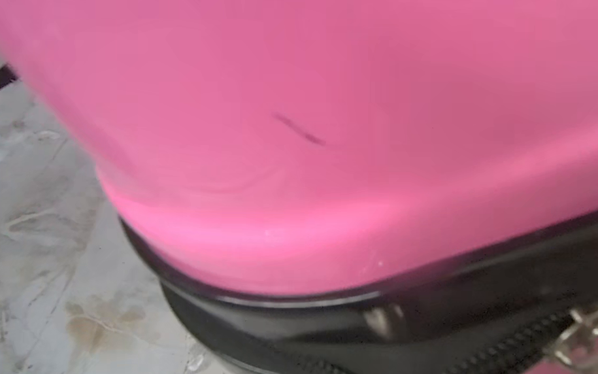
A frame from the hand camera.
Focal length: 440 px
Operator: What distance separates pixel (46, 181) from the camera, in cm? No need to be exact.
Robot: Looks like 41 centimetres.
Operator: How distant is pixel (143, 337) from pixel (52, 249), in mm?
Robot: Close to 119 millimetres.
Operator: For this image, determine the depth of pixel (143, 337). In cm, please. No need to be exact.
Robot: The camera is 27 centimetres from pixel (143, 337).
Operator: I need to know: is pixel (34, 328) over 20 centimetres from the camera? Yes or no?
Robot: yes
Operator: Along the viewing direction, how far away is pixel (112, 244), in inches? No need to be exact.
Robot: Around 13 inches.
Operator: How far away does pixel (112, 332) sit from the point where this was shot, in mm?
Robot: 281 millimetres.
